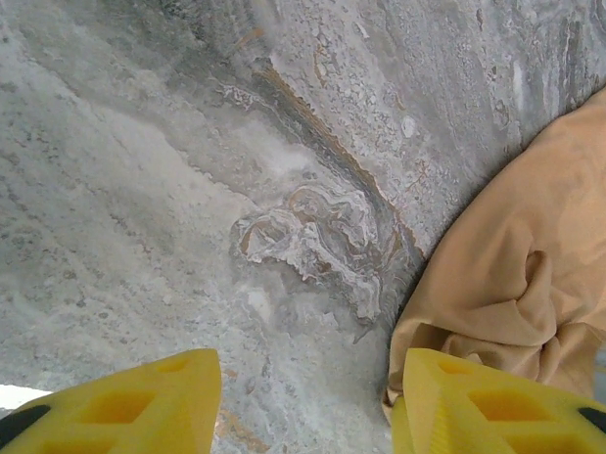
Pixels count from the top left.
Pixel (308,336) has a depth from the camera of 18 centimetres.
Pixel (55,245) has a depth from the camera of 11 centimetres.
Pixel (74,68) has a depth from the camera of 11 centimetres.
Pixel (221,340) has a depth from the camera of 16 centimetres.
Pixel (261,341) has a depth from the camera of 17 centimetres.
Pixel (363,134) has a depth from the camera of 18 centimetres.
